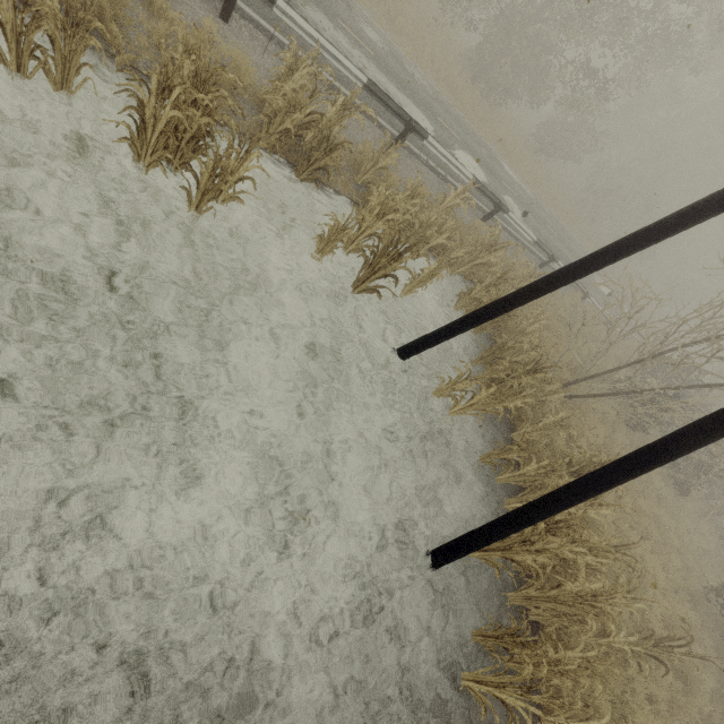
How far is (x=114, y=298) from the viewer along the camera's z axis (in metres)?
4.48

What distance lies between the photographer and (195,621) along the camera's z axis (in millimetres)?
3705

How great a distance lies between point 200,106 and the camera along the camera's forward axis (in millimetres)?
4770

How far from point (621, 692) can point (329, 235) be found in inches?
436

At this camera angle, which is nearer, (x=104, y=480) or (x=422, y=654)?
(x=104, y=480)

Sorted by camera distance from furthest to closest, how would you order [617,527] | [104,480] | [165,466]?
[617,527] > [165,466] > [104,480]

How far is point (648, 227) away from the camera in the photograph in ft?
14.8

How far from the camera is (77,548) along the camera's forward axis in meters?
3.37

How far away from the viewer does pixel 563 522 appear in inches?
242

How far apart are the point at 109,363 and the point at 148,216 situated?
2392 mm

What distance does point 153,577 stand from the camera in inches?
143

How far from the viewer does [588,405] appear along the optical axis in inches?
531

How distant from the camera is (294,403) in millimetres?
5539

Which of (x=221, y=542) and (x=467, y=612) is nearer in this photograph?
(x=221, y=542)

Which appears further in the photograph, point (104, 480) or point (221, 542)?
point (221, 542)

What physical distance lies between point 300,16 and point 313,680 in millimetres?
11944

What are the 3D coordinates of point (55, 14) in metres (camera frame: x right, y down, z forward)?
(-3.55, -4.04, 4.20)

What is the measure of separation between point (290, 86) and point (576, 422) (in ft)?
36.5

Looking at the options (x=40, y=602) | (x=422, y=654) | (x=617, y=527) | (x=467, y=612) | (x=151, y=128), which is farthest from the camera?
(x=617, y=527)

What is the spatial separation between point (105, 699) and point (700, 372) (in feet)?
86.3

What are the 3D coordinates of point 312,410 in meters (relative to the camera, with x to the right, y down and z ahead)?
(-0.78, 0.76, 5.70)

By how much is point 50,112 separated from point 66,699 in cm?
669

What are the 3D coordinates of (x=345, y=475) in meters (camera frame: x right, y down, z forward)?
(-0.25, 1.76, 5.59)
